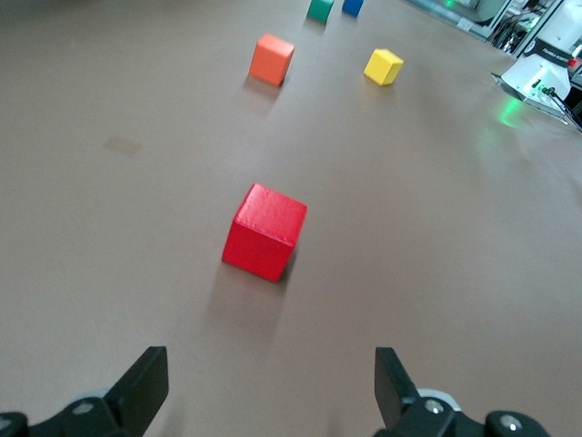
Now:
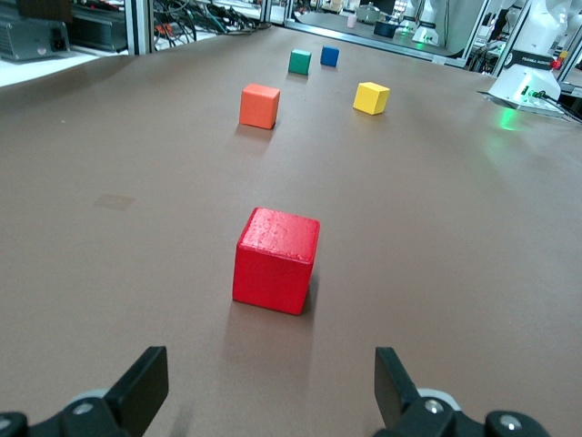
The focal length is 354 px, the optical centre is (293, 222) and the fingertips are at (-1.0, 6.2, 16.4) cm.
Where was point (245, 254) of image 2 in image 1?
[239, 228]
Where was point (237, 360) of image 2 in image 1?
[220, 314]
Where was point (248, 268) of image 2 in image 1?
[240, 239]
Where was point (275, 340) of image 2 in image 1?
[253, 301]
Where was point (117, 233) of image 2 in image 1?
[124, 181]
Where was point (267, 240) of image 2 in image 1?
[259, 219]
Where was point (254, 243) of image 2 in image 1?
[247, 219]
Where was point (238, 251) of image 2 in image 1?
[233, 224]
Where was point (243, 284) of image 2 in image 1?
[233, 251]
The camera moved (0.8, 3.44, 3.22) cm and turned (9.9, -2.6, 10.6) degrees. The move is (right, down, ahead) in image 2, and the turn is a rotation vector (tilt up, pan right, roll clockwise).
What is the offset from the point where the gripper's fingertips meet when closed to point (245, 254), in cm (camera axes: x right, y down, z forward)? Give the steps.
Same point in image 1: (239, 228)
Lens distortion: small
Corrected for the turn = (239, 228) rotated by (-9.9, 2.6, -10.6) degrees = (262, 298)
Disparity in y = 298 - 254 = 44 px
Pixels from centre = 298 - 222 = 76 px
Depth = (focal length * move down - pixels from centre * move ahead) / disparity = (354 * 3.44 - 76 * 3.22) / 44 = (1217.76 - 244.72) / 44 = 973.04 / 44 = 22.1 cm
Right of the camera = (x - centre x) * depth / focal length = (245 - 293) * 22.1 / 354 = -3.0 cm
Down from the camera = (y - centre y) * depth / focal length = (254 - 222) * 22.1 / 354 = 2.0 cm
From the fingertips = (right, down, depth) - fingertips = (-3.0, 2.0, 22.1) - (-1.0, 6.2, 16.4) = (-2.0, -4.2, 5.7) cm
Between the fingers? no
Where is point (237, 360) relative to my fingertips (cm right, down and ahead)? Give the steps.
Same point in image 1: (220, 314)
Lens distortion: small
Corrected for the turn = (220, 314) rotated by (-9.9, 2.6, -10.6) degrees = (257, 393)
Disparity in y = 393 - 360 = 33 px
Pixels from centre = 393 - 222 = 171 px
Depth = (focal length * move down - pixels from centre * move ahead) / disparity = (354 * 3.44 - 171 * 3.22) / 33 = (1217.76 - 550.62) / 33 = 667.14 / 33 = 20.2 cm
Right of the camera = (x - centre x) * depth / focal length = (237 - 293) * 20.2 / 354 = -3.2 cm
Down from the camera = (y - centre y) * depth / focal length = (360 - 222) * 20.2 / 354 = 7.9 cm
From the fingertips = (right, down, depth) - fingertips = (-3.2, 7.9, 20.2) - (-1.0, 6.2, 16.4) = (-2.2, 1.7, 3.8) cm
Between the fingers? no
